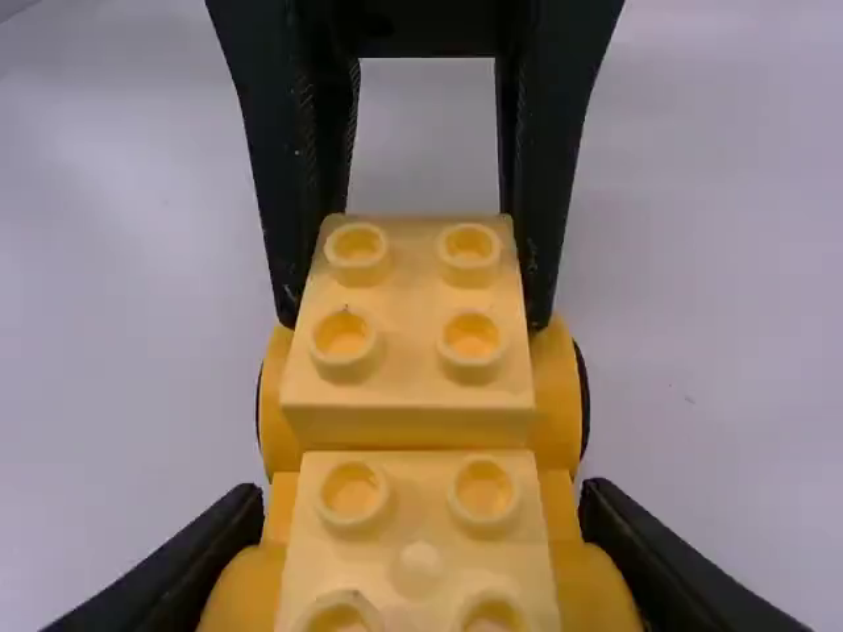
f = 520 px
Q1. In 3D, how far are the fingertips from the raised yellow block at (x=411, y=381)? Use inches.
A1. 1.5

